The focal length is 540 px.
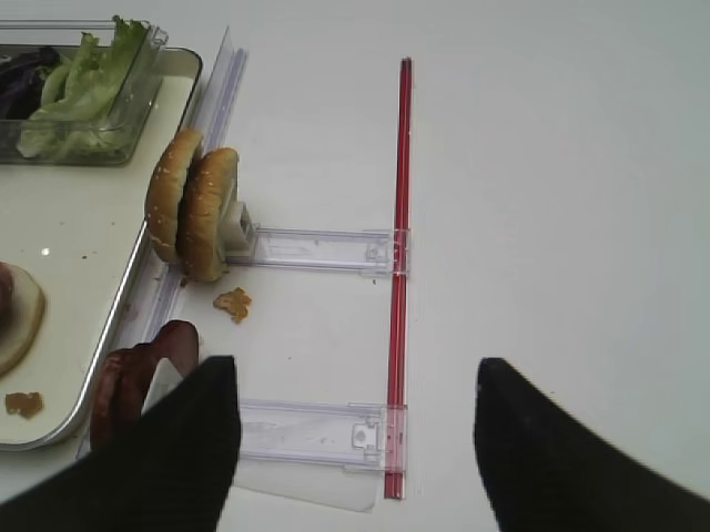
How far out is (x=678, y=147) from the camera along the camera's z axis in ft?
1.511

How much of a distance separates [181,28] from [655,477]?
1.955 feet

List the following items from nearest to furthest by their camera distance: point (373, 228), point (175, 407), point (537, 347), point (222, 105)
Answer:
point (175, 407)
point (537, 347)
point (373, 228)
point (222, 105)

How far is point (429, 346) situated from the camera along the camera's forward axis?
0.360 meters

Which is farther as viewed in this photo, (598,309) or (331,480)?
(598,309)

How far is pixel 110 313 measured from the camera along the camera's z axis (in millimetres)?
356

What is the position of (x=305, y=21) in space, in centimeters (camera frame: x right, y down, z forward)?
(-5.5, -23.8, 56.9)

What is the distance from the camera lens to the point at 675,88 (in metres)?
0.504

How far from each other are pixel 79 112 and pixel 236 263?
18.4 cm

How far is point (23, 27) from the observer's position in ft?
1.696

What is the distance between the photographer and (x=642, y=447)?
0.322 meters

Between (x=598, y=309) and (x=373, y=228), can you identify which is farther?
(x=373, y=228)

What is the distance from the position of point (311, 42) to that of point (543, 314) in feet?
1.160

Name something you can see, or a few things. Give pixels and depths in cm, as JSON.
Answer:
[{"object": "red rod", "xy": [397, 266], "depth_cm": 39.6}, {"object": "tray", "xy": [107, 323], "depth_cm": 35.2}, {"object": "spare meat patties", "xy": [140, 377], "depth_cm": 29.2}, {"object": "crumb", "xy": [232, 304], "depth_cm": 37.6}]

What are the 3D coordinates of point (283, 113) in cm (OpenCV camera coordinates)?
(-6.7, -12.3, 49.0)

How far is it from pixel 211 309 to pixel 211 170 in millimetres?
98

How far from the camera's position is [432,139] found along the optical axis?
470 mm

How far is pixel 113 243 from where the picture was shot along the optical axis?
408mm
